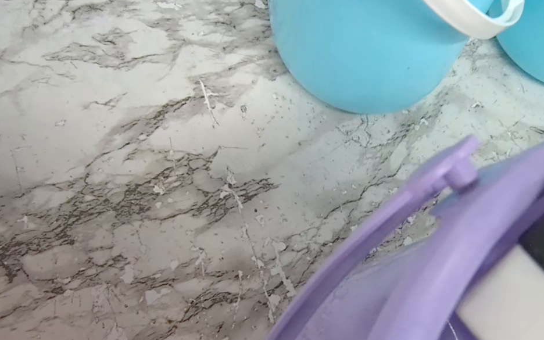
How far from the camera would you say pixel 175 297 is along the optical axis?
282mm

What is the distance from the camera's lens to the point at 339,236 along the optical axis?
0.301m

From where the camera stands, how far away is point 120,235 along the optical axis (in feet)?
0.996

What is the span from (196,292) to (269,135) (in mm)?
133

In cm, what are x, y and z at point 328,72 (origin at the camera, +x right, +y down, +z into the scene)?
(4.5, -6.8, 30.8)

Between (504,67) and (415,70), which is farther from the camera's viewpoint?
(504,67)

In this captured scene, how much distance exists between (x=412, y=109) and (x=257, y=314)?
0.221 meters

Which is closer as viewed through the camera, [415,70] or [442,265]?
[442,265]

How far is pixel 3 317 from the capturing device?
278 mm

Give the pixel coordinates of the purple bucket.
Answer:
[321,297]

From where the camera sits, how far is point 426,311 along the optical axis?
6.2 centimetres

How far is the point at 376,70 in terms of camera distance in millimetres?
288

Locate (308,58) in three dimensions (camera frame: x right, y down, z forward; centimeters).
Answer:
(3.0, -7.7, 31.0)

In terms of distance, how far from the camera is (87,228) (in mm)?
306

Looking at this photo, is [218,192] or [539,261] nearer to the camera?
[539,261]

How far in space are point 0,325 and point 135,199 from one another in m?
0.111

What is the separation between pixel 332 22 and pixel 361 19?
2.2 centimetres

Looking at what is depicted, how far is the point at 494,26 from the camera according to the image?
0.224 metres
